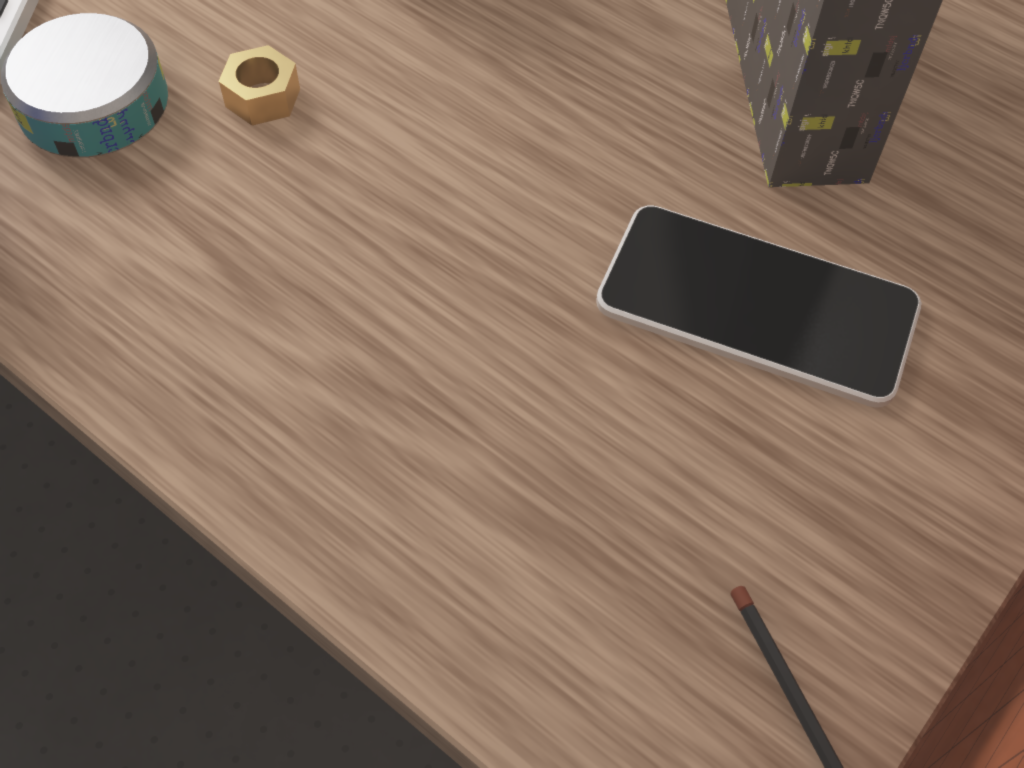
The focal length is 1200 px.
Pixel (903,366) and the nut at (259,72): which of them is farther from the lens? The nut at (259,72) sits farther back.
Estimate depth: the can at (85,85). Approximately 25.7 inches.
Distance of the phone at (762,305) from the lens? The camera is 24.2 inches from the phone at (762,305).
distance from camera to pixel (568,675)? 20.5 inches or so.
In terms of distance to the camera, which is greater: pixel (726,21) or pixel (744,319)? pixel (726,21)
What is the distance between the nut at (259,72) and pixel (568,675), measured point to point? approx 15.5 inches
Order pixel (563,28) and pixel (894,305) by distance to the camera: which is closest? Pixel (894,305) is in front.
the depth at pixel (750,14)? Estimated at 27.1 inches.
